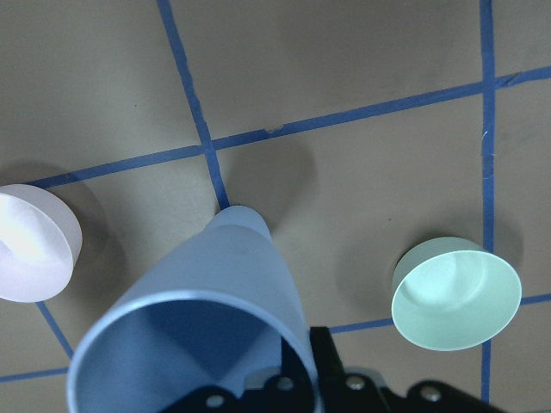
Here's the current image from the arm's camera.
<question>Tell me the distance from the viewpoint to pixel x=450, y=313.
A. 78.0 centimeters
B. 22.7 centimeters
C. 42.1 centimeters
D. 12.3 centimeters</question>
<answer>C. 42.1 centimeters</answer>
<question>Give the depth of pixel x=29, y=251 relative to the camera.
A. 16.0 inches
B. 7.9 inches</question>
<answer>A. 16.0 inches</answer>
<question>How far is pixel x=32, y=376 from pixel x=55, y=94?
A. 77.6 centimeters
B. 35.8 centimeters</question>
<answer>B. 35.8 centimeters</answer>
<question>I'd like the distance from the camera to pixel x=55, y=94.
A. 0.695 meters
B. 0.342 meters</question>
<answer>B. 0.342 meters</answer>
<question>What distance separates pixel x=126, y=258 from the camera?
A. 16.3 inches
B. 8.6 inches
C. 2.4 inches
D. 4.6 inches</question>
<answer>A. 16.3 inches</answer>
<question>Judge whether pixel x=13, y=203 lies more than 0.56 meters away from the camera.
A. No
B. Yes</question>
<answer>A. No</answer>
